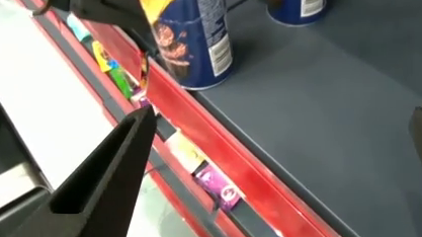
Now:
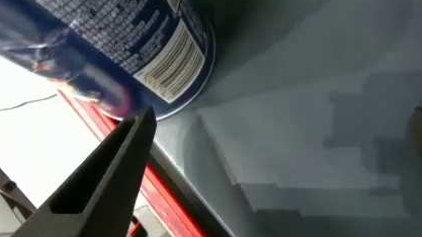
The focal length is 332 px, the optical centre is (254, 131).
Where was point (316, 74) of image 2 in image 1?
[282, 67]
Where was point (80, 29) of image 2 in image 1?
[200, 20]
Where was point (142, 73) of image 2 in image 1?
[211, 48]
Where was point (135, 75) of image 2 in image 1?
[208, 50]
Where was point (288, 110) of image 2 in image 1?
[270, 80]
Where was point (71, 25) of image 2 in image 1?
[199, 17]
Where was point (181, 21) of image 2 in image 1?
[227, 34]
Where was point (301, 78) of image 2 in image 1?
[275, 69]
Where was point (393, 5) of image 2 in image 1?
[315, 43]
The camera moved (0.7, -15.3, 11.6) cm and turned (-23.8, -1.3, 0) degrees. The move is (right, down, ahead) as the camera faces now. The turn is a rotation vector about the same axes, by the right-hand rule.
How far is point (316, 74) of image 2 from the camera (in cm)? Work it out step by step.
Match in image 1: (282, 67)
Lens distortion: small
With the camera's turn undone = (282, 67) rotated by (23.8, 1.3, 0) degrees = (296, -99)
Shift in y = -99 − 74 = -173 px
Pixels from centre = -99 − 131 = -230 px
Depth = (focal length × move down − pixels from centre × move ahead) ÷ shift = (332 × (-15.3) − (-230) × 11.6) ÷ (-173) = (-5079.6 − (-2668)) ÷ (-173) = -2411.6 ÷ (-173) = 13.9 cm
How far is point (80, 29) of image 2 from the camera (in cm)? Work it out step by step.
Match in image 1: (200, 20)
Lens distortion: small
With the camera's turn undone = (200, 20) rotated by (23.8, 1.3, 0) degrees = (194, -170)
Shift in y = -170 − 29 = -199 px
Pixels from centre = -170 − 131 = -301 px
Depth = (focal length × move down − pixels from centre × move ahead) ÷ shift = (332 × (-15.3) − (-301) × 11.6) ÷ (-199) = (-5079.6 − (-3491.6)) ÷ (-199) = -1588 ÷ (-199) = 8.0 cm
